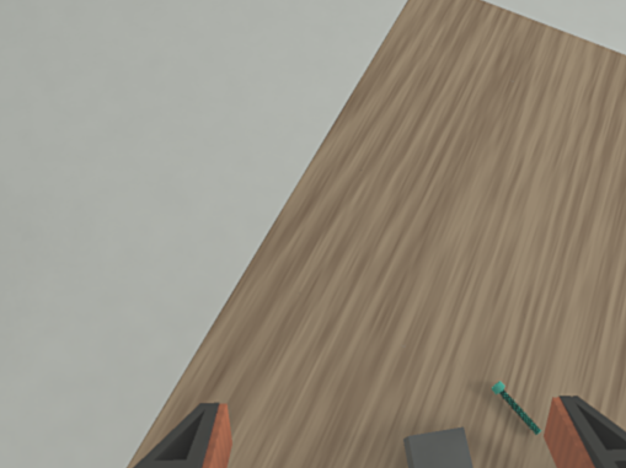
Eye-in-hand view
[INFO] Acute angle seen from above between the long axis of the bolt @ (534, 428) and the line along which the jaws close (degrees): 51
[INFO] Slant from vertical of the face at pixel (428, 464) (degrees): 90
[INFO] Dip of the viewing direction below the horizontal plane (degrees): 64
